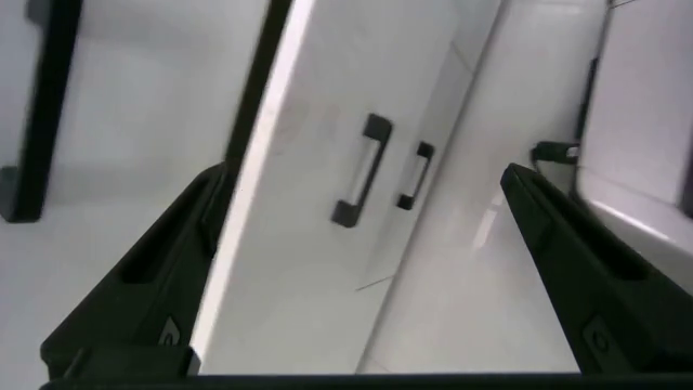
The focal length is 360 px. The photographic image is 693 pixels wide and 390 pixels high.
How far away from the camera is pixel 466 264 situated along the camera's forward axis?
74.6 centimetres

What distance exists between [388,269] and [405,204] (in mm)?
111

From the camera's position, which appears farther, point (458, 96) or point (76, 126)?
point (458, 96)

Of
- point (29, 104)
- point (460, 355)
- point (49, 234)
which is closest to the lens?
point (29, 104)

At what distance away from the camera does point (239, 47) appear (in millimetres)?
214

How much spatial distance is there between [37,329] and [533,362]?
2.240 ft

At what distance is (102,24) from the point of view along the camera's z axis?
16.0 centimetres

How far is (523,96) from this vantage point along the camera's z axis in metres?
0.652

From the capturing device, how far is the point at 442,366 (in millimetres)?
699

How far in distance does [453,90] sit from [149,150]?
1.231 feet

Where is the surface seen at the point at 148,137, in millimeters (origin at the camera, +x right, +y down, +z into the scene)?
(-108, -35, 193)

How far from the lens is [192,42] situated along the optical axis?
193 mm

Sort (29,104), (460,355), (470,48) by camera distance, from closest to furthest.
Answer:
(29,104)
(470,48)
(460,355)

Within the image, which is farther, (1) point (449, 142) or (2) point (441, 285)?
(2) point (441, 285)

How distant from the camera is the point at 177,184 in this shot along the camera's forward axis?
0.709 feet

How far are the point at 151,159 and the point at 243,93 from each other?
6.9cm

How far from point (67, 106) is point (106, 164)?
1.27 inches

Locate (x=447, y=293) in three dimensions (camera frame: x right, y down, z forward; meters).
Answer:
(0.215, 0.194, 0.742)

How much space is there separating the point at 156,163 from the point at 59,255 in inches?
2.63

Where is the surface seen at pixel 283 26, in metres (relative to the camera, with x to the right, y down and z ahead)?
(-0.041, -0.114, 0.230)

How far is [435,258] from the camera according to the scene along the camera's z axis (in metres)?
0.696

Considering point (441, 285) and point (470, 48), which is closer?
point (470, 48)

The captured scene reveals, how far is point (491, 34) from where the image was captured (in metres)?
0.488
